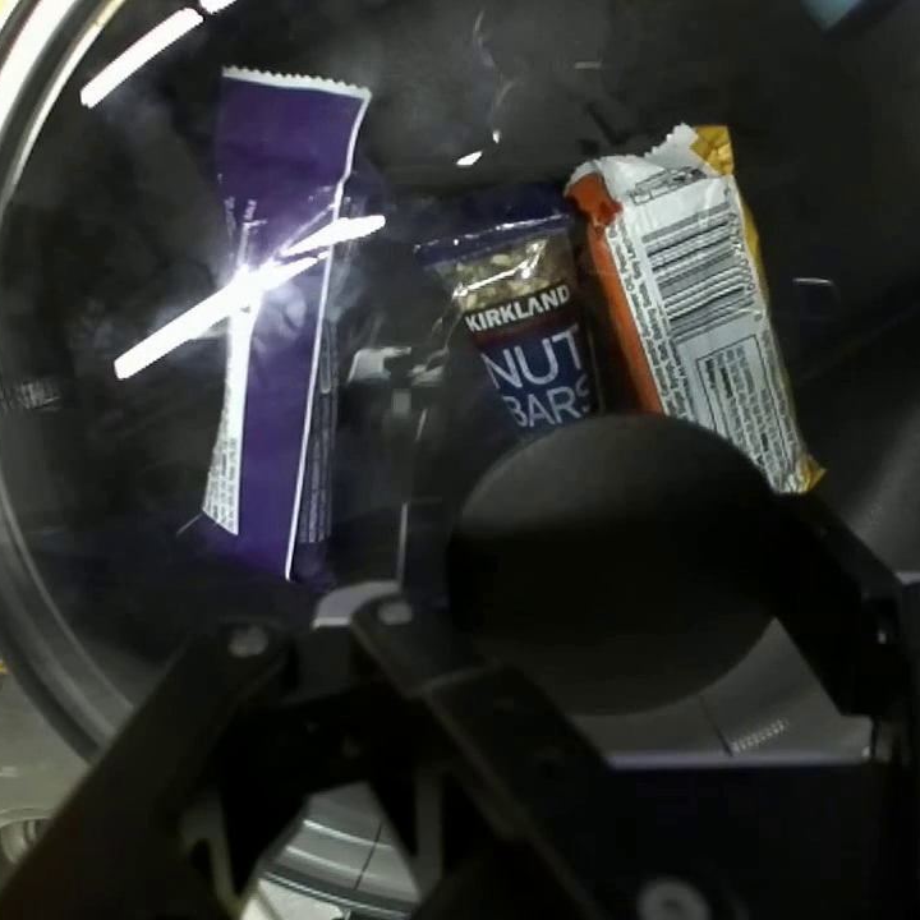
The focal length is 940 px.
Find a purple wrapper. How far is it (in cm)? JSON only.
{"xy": [286, 116], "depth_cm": 23.6}
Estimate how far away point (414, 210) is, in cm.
25.6
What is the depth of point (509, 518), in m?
0.155
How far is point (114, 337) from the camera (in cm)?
24.6
